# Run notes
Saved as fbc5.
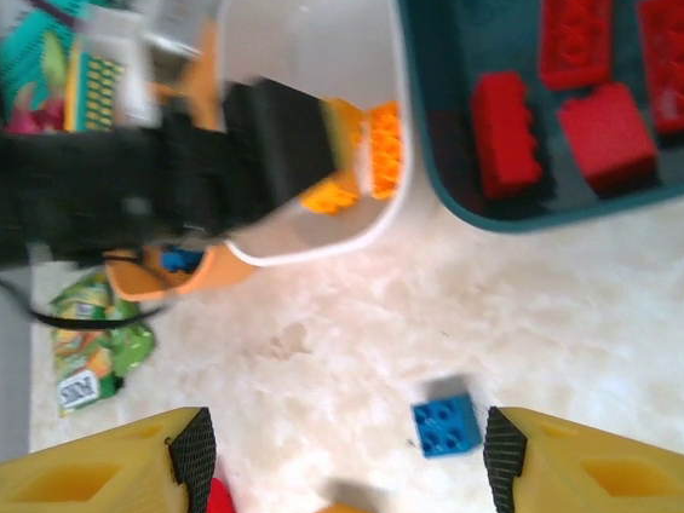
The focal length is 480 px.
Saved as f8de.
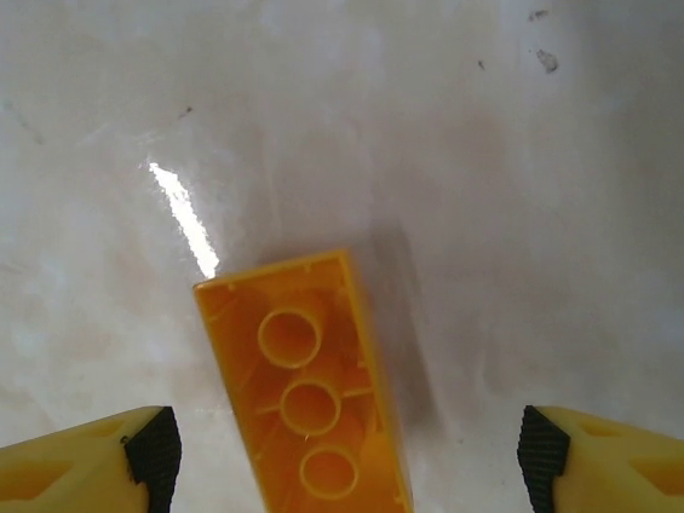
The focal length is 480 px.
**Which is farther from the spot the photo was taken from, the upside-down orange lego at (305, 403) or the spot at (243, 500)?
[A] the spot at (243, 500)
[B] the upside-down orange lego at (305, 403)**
[A]

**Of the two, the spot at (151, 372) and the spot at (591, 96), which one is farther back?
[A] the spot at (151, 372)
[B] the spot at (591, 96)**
[A]

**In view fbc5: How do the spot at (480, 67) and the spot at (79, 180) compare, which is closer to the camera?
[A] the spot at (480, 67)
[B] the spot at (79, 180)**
[B]

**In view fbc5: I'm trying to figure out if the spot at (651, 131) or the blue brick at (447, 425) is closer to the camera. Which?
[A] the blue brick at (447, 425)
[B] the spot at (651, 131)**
[B]

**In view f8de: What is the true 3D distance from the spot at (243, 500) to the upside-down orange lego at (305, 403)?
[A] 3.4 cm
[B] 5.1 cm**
[B]

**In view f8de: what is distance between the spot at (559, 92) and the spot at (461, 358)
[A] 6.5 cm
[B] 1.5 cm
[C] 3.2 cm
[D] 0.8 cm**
[A]

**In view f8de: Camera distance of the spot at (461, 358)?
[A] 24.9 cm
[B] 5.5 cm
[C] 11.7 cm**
[C]

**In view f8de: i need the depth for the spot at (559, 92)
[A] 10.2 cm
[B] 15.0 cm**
[A]

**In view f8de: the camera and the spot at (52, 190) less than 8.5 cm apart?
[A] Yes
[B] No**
[B]

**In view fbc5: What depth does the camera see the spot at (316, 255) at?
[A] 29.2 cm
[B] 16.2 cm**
[A]

